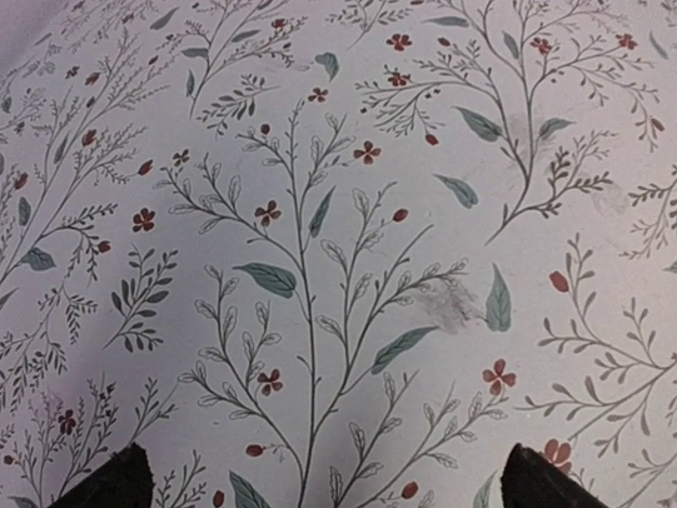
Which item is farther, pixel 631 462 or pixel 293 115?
pixel 293 115

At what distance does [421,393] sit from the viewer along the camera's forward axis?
17.7 centimetres

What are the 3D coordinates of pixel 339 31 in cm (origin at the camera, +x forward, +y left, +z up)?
(26.8, -0.2, 15.3)

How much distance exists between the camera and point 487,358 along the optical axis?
0.581 feet

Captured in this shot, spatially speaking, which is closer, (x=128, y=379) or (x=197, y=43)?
(x=128, y=379)

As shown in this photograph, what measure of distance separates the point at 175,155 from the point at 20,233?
0.457ft

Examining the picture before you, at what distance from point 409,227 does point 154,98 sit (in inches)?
8.10

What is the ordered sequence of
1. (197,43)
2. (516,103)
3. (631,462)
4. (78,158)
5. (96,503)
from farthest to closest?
(197,43), (78,158), (516,103), (631,462), (96,503)

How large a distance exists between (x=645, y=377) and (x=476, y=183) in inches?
5.06

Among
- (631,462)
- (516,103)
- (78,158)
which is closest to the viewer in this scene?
(631,462)

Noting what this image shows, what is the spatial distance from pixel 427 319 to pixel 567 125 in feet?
0.46

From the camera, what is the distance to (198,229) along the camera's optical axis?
226mm

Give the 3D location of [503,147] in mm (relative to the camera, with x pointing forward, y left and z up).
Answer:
(215, -89, 58)

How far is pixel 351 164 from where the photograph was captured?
22.5cm

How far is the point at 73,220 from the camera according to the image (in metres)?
0.25

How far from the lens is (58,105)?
0.985ft

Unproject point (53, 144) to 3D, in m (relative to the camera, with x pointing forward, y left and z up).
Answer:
(0.281, 0.227, 0.089)

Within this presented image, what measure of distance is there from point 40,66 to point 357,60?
337mm

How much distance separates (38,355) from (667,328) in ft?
1.15

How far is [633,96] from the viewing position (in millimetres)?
214

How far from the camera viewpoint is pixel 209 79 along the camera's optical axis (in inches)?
10.65

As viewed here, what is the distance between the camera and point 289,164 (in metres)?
0.23

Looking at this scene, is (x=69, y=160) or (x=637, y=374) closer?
(x=637, y=374)
